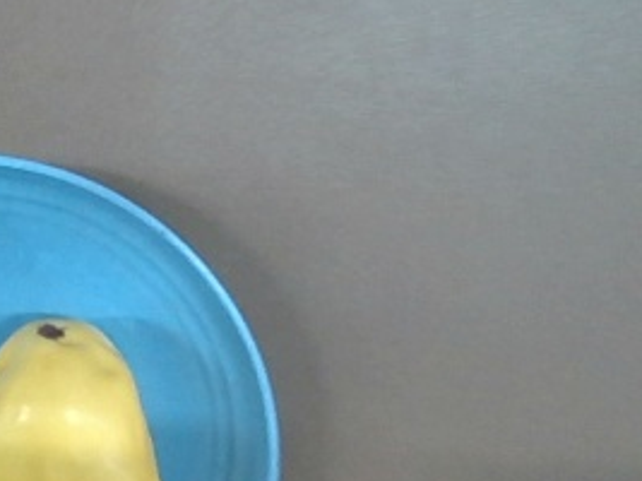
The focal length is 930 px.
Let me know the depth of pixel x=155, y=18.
29.6 cm
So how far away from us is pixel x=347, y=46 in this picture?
30.4 cm
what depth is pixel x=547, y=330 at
32.2 cm
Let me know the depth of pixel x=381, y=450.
32.2 cm
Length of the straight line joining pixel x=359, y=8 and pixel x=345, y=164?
4.8 cm
